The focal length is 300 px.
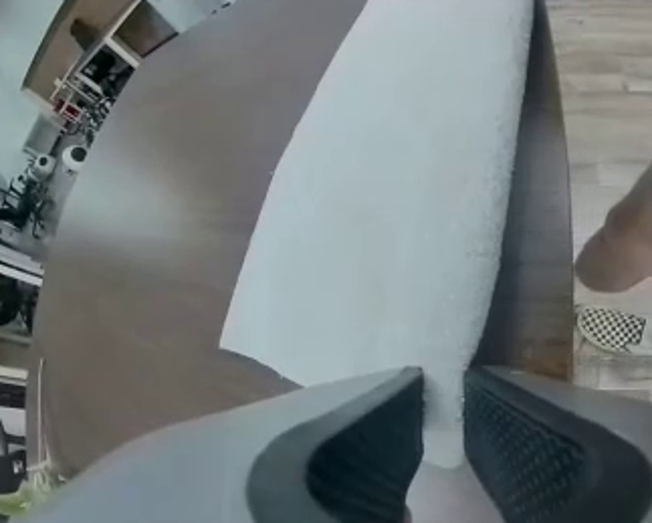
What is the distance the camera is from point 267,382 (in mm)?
176

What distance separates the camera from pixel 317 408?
0.082 metres

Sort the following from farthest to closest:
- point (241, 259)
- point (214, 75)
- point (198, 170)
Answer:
point (214, 75)
point (198, 170)
point (241, 259)

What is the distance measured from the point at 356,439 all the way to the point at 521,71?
0.176 metres

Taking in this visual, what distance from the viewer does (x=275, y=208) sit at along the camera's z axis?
0.204 meters

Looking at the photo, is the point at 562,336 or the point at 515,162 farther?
the point at 515,162

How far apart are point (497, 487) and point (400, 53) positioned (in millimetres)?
237

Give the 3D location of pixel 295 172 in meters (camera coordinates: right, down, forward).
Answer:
(-0.021, -0.058, 0.202)

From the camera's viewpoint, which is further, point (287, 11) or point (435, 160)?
point (287, 11)

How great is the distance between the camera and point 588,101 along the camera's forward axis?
69.4 centimetres

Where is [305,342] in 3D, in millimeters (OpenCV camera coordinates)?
(-11, 42, 164)

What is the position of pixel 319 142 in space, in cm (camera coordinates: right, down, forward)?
(-0.7, -7.7, 19.6)

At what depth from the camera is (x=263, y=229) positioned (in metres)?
0.206

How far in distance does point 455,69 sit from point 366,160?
75mm

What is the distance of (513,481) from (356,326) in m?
0.095

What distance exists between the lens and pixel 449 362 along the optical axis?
0.379ft

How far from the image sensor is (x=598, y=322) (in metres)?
0.586

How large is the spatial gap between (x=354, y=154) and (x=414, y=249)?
0.071 meters

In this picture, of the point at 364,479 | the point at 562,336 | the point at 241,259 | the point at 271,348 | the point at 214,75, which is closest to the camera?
the point at 364,479

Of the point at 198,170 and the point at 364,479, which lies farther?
the point at 198,170

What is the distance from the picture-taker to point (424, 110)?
5.78 inches

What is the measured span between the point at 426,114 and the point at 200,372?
214mm

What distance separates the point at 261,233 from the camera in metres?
0.206
